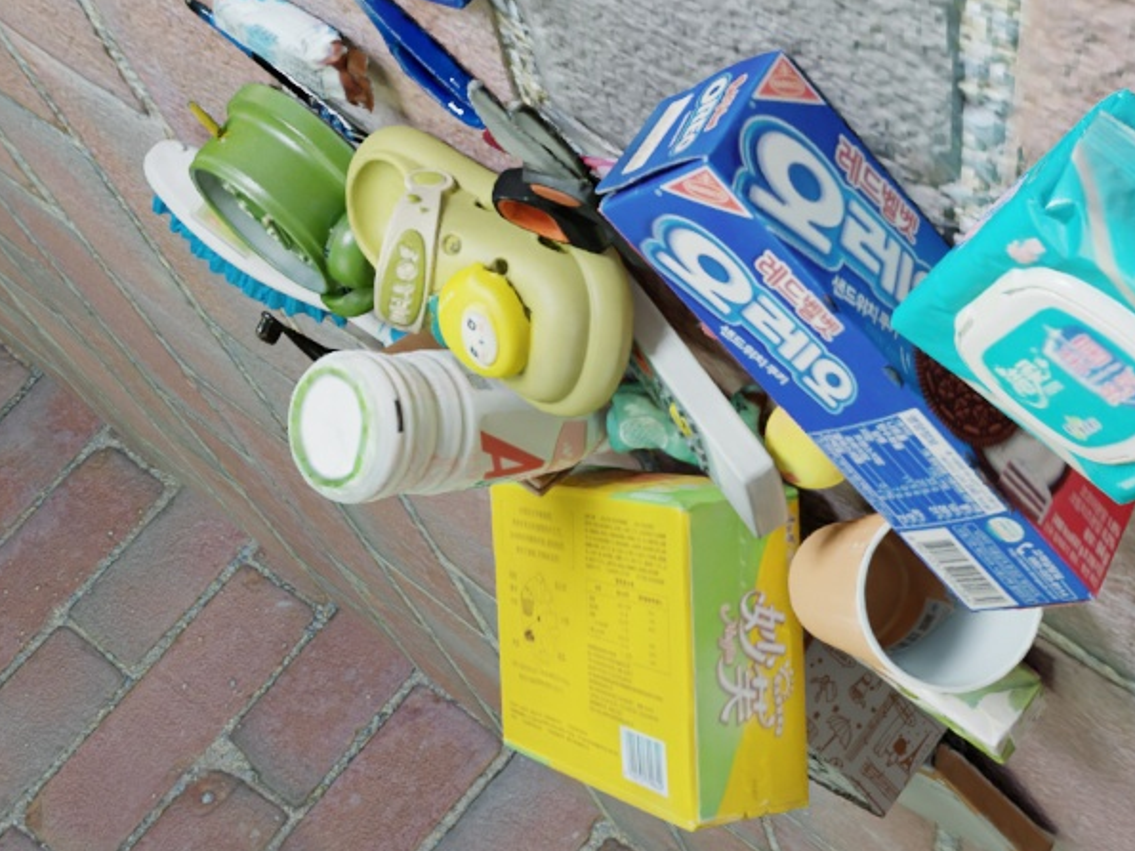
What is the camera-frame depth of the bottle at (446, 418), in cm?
83.2
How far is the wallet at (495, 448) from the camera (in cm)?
92.5
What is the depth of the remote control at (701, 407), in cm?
75.3
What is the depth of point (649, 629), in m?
0.867
